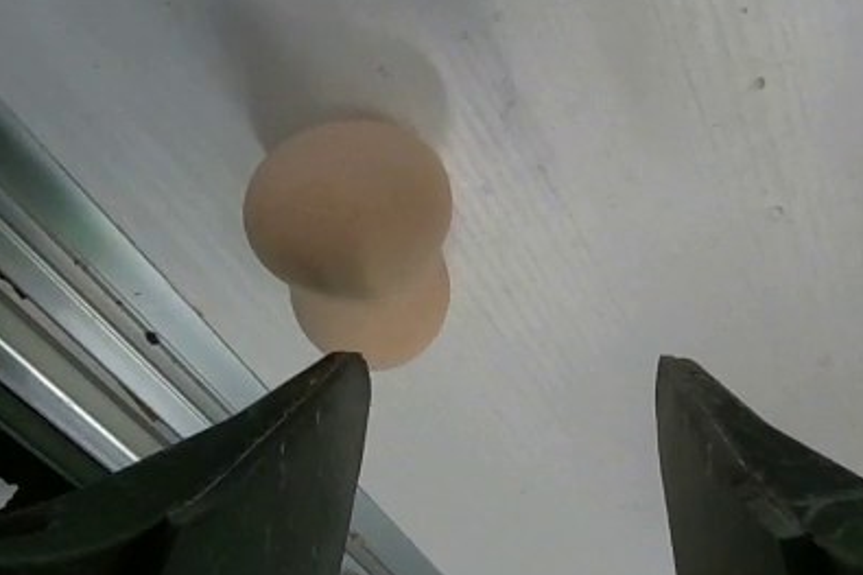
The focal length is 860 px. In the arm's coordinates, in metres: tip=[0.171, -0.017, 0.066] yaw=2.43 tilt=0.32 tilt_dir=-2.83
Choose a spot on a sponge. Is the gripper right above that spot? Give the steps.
Sponge: at (348, 241)
Going straight down, the gripper lands at: (476, 214)
Gap right in the image ≈ -0.025 m
Gap up in the image ≈ 0.015 m (as if seen from straight overhead; perspective puts the point's pixel below the landing spot)
Image right, in the arm's axes = (cos(yaw), sin(yaw)) = (cos(2.43), sin(2.43)) = (-0.757, 0.653)
Image up, in the arm's axes = (-sin(yaw), cos(yaw)) = (-0.653, -0.757)
Move = gap right × image right + gap up × image up = -0.025 × (-0.757, 0.653) + 0.015 × (-0.653, -0.757) = (0.009, -0.028) m
Target = tip + move = (0.171, -0.017) + (0.009, -0.028) = (0.180, -0.045) m
Length of the move = √(0.009² + (-0.028)²) = 0.029 m
Lined up (within 0.02 m)? 0.029 ≥ 0.02, so no
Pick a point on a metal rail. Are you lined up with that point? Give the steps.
Metal rail: at (53, 311)
Going straight down, the gripper lands at: (476, 214)
Gap right in the image ≈ -0.103 m
Gap up in the image ≈ -0.025 m
Image right, in the arm's axes = (cos(yaw), sin(yaw)) = (cos(2.43), sin(2.43)) = (-0.757, 0.653)
Image up, in the arm's axes = (-sin(yaw), cos(yaw)) = (-0.653, -0.757)
Move = gap right × image right + gap up × image up = -0.103 × (-0.757, 0.653) + (-0.025) × (-0.653, -0.757) = (0.094, -0.048) m
Target = tip + move = (0.171, -0.017) + (0.094, -0.048) = (0.265, -0.065) m
Length of the move = √(0.094² + (-0.048)²) = 0.106 m
Lined up (within 0.02 m)? 0.106 ≥ 0.02, so no
